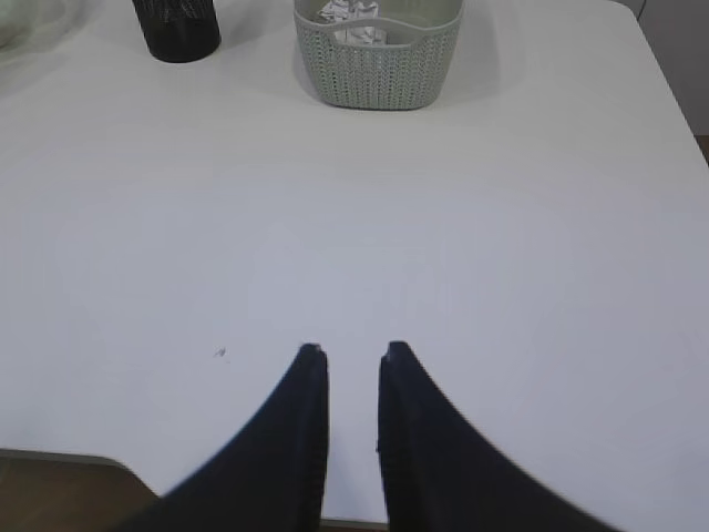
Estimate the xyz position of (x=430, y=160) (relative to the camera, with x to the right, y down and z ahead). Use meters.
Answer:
(0.066, -0.076, 0.486)

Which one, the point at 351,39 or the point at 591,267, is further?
the point at 351,39

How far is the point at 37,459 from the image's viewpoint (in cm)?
34.0

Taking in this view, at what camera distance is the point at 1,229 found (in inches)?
17.30

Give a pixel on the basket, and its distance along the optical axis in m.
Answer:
(381, 62), 0.476 m

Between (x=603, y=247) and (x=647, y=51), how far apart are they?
0.293m

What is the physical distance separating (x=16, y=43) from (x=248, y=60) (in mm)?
268

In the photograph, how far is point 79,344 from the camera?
0.374 metres

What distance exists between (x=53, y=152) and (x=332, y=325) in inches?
12.44

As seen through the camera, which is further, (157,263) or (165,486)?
(157,263)

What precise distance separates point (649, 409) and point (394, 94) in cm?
32.9

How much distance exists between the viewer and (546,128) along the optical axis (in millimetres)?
510

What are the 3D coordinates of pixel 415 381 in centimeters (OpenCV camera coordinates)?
(1.1, 2.4, 9.7)

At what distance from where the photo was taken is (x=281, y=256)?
418 mm

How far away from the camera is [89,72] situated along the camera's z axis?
1.888ft

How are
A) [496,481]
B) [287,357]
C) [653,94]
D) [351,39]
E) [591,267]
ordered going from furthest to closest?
[653,94] → [351,39] → [591,267] → [287,357] → [496,481]

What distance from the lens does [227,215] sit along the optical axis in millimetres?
446

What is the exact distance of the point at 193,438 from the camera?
0.333 metres
